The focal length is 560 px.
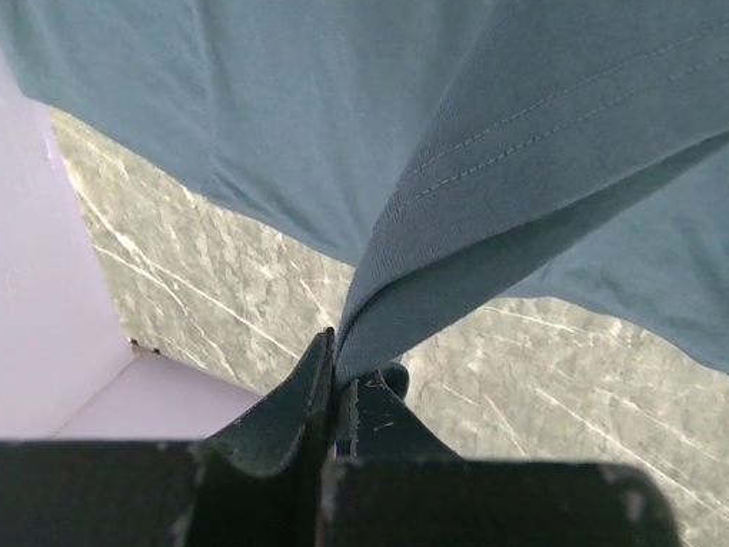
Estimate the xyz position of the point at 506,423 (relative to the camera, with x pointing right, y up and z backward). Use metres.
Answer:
(0.105, -0.110, -0.408)

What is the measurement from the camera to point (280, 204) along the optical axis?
0.367 m

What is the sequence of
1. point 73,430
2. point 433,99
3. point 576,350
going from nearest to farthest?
point 433,99 < point 576,350 < point 73,430

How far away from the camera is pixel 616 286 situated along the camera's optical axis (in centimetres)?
30.3

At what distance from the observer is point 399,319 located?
11.6 centimetres

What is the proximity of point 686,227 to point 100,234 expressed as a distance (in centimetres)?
43.7

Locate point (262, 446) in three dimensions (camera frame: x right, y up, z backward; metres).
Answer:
(-0.014, -0.024, -0.077)

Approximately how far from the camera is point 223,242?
0.417 meters

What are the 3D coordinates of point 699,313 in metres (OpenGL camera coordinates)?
(0.177, -0.021, -0.292)

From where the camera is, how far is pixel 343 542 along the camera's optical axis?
0.099 feet

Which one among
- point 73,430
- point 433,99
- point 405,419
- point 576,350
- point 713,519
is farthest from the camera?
point 73,430

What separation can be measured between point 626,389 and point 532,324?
0.236ft

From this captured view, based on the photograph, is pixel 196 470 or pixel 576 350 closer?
pixel 196 470

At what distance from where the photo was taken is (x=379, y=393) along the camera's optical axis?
0.335 ft

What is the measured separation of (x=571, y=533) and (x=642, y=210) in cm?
27.6

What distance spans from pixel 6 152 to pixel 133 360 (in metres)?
0.277

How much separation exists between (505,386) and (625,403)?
77 millimetres

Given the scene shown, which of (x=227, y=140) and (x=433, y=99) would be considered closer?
(x=433, y=99)

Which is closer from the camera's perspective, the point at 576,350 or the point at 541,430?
the point at 576,350

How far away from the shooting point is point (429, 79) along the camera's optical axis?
0.913ft

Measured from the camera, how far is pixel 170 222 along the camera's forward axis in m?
0.429

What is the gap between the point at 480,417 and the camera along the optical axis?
416 millimetres

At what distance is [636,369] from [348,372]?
27.6 centimetres
